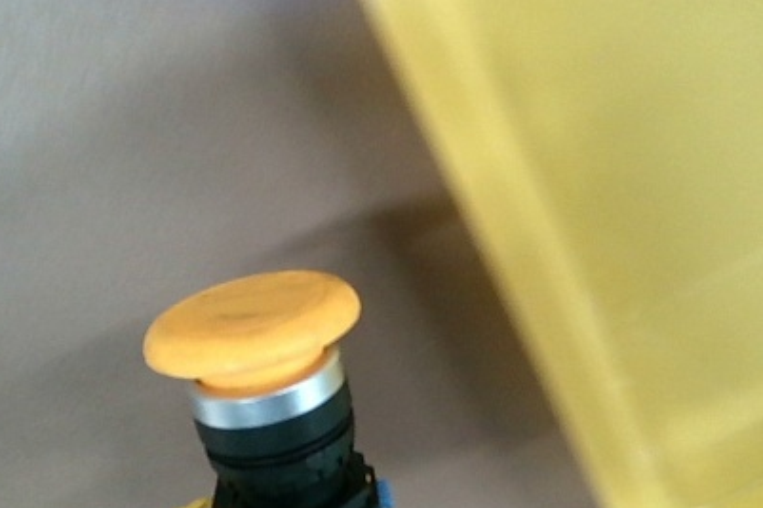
- distance camera to the yellow button at pixel (248, 337): 4.8 inches
- the yellow button at pixel (248, 337) len: 1.5 inches
- distance from the yellow button at pixel (248, 337) to the yellow tray at pixel (693, 77): 5.7 inches
